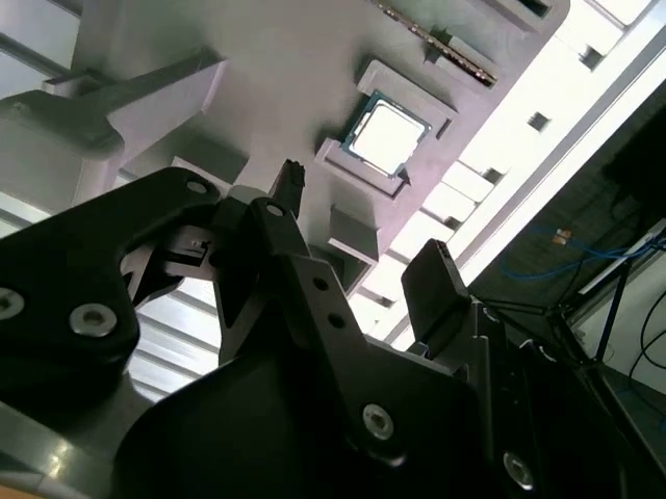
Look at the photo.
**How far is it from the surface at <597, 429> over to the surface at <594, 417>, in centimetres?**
About 0.5 centimetres apart.

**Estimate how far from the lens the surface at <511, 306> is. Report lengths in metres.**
Maybe 1.323 metres.

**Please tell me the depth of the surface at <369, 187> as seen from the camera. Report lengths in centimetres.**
It's about 24.6 centimetres away.

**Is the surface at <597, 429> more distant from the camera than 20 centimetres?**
no

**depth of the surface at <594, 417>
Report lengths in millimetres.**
Close to 93 millimetres.

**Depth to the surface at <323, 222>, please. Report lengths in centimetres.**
Approximately 27.3 centimetres.

